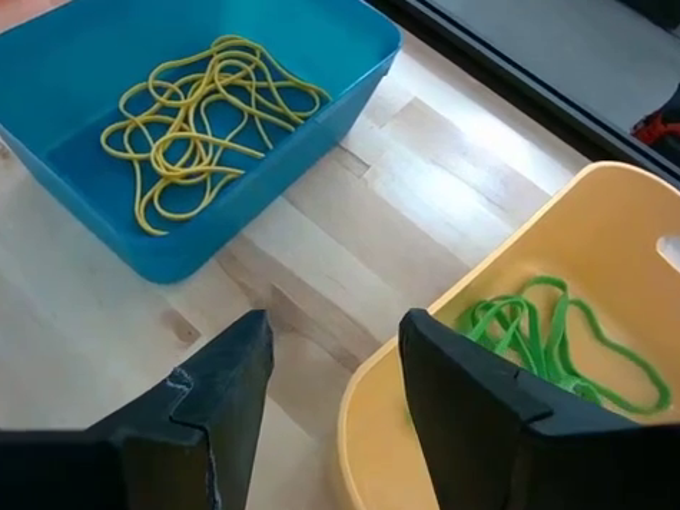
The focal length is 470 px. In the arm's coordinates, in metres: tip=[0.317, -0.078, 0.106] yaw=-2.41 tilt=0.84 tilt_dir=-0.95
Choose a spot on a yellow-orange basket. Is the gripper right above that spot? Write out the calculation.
Yellow-orange basket: at (644, 215)
Spot straight below the gripper: (287, 411)
Offset right in the image: about 0.163 m
Offset up in the image: about 0.084 m
Image right, in the arm's axes = (cos(yaw), sin(yaw)) = (cos(-2.41), sin(-2.41)) = (-0.744, -0.668)
Image up, in the arm's axes = (-sin(yaw), cos(yaw)) = (0.668, -0.744)
Move = offset right * image right + offset up * image up = 0.163 * (-0.744, -0.668) + 0.084 * (0.668, -0.744) = (-0.065, -0.171) m
New position = tip + move = (0.317, -0.078) + (-0.065, -0.171) = (0.252, -0.249) m
Distance to move = sqrt((-0.065)^2 + (-0.171)^2) = 0.183 m
Lined up (within 0.02 m)? 0.183 >= 0.02, so no
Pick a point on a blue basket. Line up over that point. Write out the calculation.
Blue basket: at (57, 86)
Spot straight below the gripper: (287, 411)
Offset right in the image: about -0.124 m
Offset up in the image: about 0.151 m
Image right, in the arm's axes = (cos(yaw), sin(yaw)) = (cos(-2.41), sin(-2.41)) = (-0.744, -0.668)
Image up, in the arm's axes = (-sin(yaw), cos(yaw)) = (0.668, -0.744)
Move = offset right * image right + offset up * image up = -0.124 * (-0.744, -0.668) + 0.151 * (0.668, -0.744) = (0.193, -0.030) m
New position = tip + move = (0.317, -0.078) + (0.193, -0.030) = (0.510, -0.108) m
Distance to move = sqrt(0.193^2 + (-0.030)^2) = 0.195 m
Already lined up (within 0.02 m)? 0.195 >= 0.02, so no
